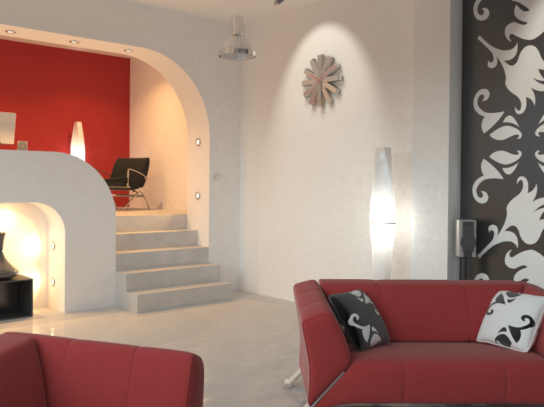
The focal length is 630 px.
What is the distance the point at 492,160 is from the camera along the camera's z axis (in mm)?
5642

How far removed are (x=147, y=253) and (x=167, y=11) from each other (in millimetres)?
2912

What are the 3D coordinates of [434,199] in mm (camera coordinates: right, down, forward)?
(1512, -34, 5867)

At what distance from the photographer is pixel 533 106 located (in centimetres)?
535

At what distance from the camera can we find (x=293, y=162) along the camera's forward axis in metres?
7.58

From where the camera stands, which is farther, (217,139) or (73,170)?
(217,139)

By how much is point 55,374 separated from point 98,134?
7908 millimetres

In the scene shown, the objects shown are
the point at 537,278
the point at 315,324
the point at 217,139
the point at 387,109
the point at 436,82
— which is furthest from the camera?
the point at 217,139

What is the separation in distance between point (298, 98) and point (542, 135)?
9.92 feet

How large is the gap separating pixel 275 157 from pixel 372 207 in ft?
6.92

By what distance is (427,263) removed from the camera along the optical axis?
19.5 feet

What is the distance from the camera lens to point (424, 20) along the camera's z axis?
5916mm

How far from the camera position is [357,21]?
6792 millimetres

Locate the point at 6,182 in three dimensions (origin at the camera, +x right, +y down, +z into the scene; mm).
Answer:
(-2689, -217, 6370)

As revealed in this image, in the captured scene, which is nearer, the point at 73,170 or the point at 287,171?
the point at 73,170

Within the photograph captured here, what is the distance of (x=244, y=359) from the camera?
201 inches

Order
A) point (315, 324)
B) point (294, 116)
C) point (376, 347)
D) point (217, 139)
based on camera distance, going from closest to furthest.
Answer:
point (315, 324), point (376, 347), point (294, 116), point (217, 139)

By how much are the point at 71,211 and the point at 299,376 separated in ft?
11.7

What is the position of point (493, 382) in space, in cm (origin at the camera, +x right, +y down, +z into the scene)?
(128, 103, 368)

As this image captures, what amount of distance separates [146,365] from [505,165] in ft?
13.0

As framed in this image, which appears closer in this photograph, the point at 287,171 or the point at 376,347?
the point at 376,347

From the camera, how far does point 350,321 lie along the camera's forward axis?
3964 millimetres

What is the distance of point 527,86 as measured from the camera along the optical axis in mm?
5384
